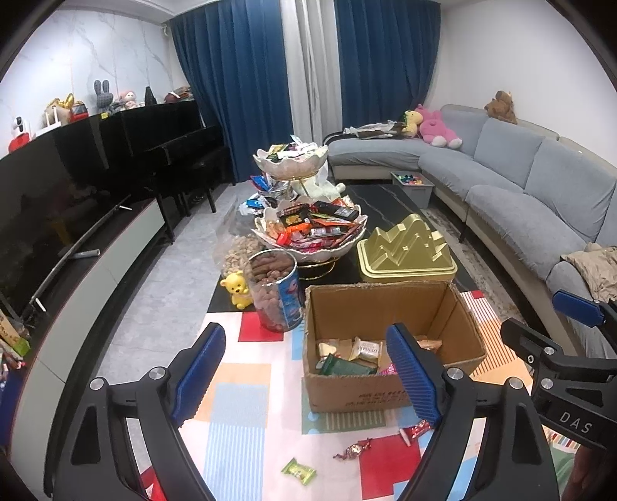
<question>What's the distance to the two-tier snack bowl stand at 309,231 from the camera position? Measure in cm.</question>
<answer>54.2 centimeters.</answer>
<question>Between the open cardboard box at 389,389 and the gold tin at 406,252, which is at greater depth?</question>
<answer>The gold tin.</answer>
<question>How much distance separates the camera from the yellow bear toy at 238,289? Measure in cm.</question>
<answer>50.0 centimeters.</answer>
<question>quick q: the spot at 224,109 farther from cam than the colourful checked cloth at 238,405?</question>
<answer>Yes.</answer>
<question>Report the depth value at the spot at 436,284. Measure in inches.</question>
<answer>13.0 inches.</answer>
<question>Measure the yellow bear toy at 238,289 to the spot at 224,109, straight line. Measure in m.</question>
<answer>2.445 meters.</answer>
